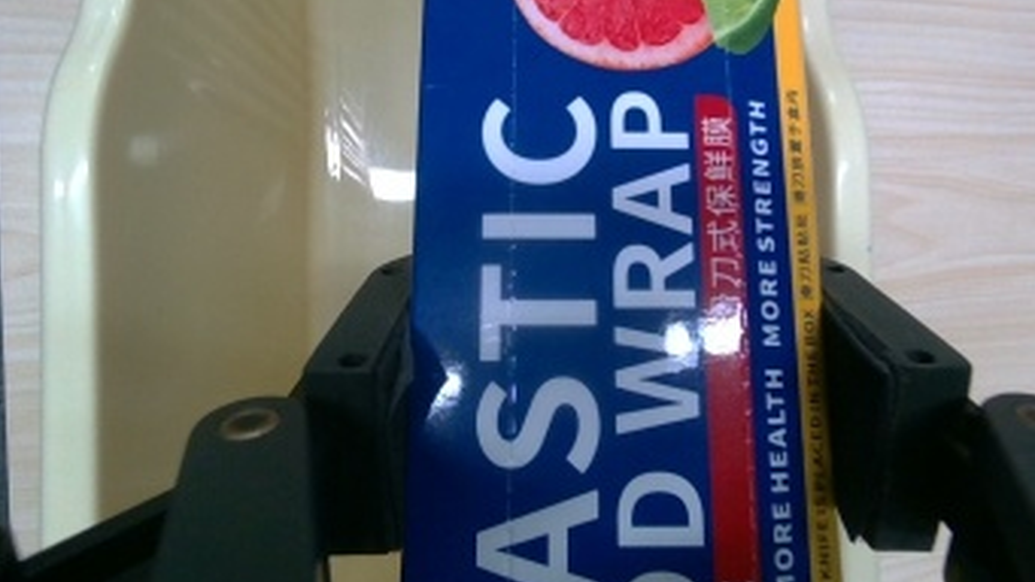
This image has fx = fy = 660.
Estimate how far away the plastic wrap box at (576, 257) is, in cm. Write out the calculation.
Actual size ≈ 5.4 cm
Endpoints: (414, 257), (821, 257)
Size in pixels = 821 − 414 = 407 px
Depth = focal length × actual size ÷ size in pixels = 660 × 5.4 ÷ 407 = 8.8 cm
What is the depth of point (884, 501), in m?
0.076
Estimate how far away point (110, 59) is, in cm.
13.4
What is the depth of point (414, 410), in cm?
8.2
